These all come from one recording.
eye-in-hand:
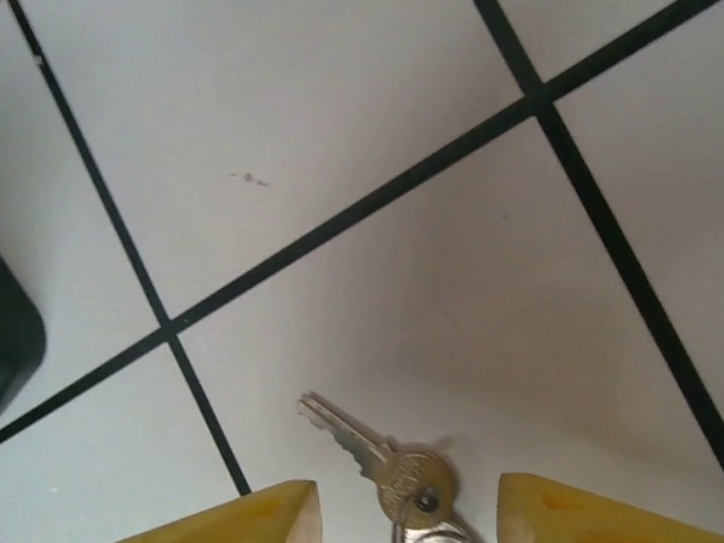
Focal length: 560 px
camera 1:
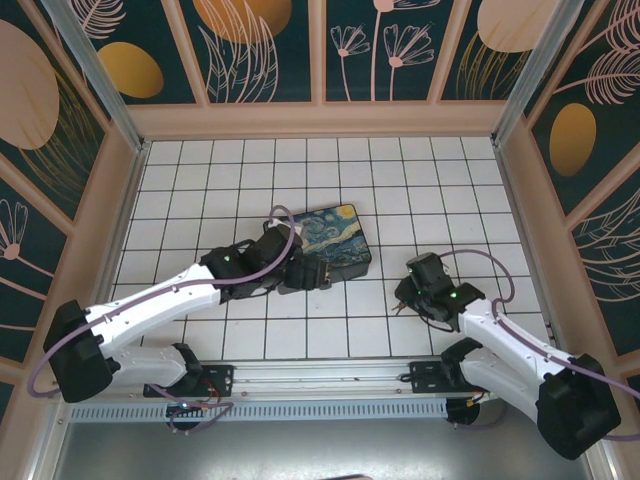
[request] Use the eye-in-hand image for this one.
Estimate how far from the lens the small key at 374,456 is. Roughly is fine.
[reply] 119 millimetres
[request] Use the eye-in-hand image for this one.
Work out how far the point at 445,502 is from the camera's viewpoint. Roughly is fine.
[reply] 112 millimetres
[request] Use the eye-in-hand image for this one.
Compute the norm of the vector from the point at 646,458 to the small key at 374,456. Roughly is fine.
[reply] 54 millimetres
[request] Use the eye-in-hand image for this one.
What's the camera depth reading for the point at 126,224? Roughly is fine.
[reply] 143 millimetres
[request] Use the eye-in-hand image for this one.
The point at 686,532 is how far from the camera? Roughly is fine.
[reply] 66 millimetres
